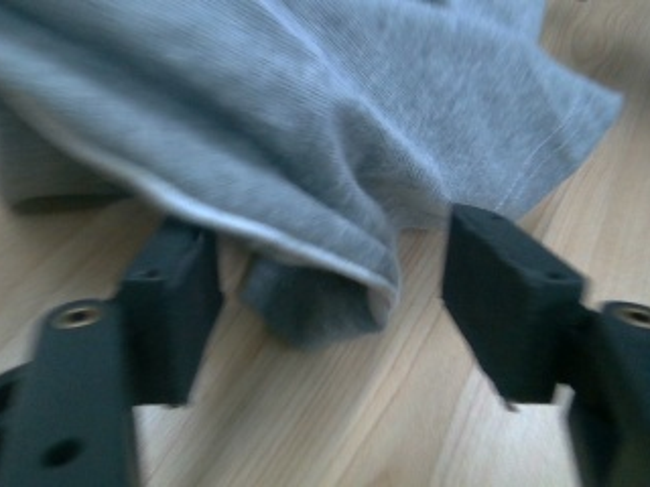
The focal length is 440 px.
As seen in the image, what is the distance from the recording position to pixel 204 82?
0.296 feet

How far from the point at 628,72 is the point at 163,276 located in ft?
1.02

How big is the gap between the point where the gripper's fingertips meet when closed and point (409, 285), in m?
0.06

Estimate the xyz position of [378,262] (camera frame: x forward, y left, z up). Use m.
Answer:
(0.122, -0.015, -0.005)

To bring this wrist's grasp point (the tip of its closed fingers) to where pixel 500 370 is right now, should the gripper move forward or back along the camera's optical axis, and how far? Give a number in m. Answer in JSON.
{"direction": "back", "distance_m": 0.029}

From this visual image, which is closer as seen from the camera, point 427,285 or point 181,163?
point 181,163

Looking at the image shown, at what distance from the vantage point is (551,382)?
80 millimetres

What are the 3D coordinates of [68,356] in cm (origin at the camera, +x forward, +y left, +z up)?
(6.2, 3.8, -1.6)

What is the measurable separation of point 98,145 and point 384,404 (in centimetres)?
11.3

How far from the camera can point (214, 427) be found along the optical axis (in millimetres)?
130

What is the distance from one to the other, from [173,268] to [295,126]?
0.04 meters

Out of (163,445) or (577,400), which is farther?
(163,445)

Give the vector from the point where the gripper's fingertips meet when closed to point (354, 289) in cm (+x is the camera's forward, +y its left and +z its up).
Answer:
(4.0, -0.5, -1.4)

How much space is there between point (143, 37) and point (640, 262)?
21.5 centimetres

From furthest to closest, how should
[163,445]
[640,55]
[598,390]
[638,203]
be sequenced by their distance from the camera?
[640,55], [638,203], [163,445], [598,390]

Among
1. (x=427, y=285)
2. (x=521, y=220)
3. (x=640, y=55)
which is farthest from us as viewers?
(x=640, y=55)

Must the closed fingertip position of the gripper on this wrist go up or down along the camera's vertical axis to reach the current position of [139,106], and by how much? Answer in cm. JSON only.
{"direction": "up", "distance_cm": 3.1}

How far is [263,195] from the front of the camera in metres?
0.10

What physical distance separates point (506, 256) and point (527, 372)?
0.068 ft

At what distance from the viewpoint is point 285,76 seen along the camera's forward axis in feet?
0.31

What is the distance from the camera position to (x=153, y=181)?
91mm

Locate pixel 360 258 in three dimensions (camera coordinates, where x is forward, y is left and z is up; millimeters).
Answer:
(115, -9, -4)

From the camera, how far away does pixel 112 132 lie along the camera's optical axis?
8.8 cm

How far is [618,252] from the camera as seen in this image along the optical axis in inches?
7.85

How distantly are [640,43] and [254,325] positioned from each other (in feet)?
1.02

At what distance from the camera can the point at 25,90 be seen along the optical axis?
0.08 metres

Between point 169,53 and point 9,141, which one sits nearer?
point 169,53
